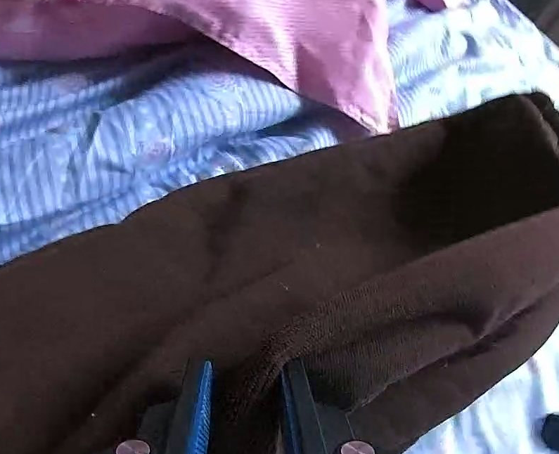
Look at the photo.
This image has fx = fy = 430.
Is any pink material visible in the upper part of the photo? Yes, pink material is visible in the upper part of the photo.
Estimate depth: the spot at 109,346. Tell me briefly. About 14.9 cm.
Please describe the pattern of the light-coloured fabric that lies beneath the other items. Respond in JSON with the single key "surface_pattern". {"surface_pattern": "blue and white stripes"}
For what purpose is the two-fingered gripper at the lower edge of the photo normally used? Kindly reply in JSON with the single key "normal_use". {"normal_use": "grasping and holding objects"}
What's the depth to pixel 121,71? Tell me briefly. 26.2 cm, roughly.
